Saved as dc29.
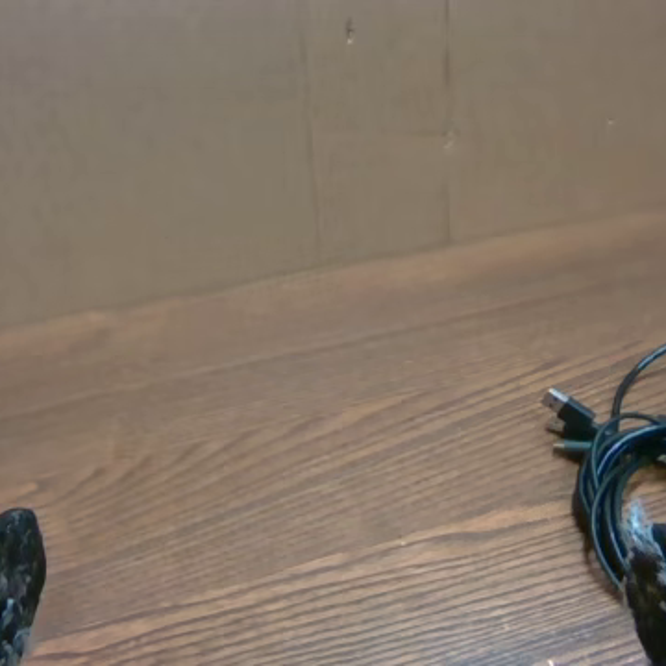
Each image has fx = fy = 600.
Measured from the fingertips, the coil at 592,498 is 25 centimeters away.
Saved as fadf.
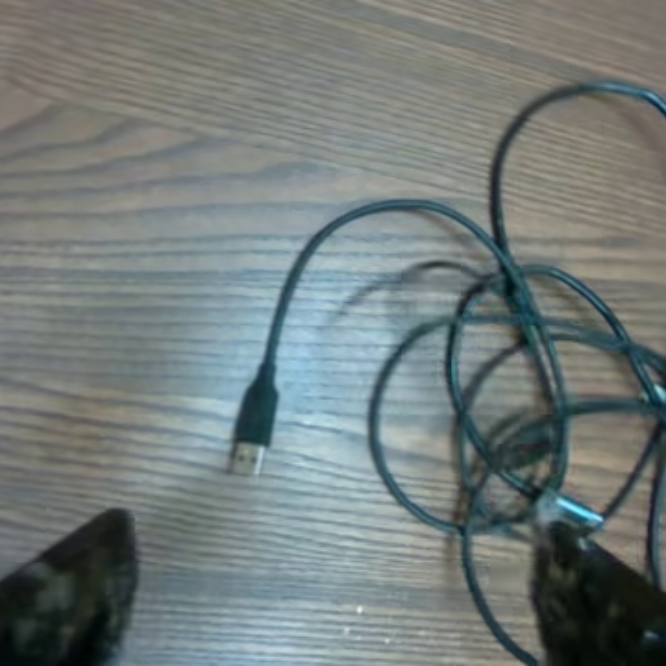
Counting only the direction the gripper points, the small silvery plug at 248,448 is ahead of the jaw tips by 15 centimeters.
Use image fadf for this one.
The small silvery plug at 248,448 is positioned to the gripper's left.
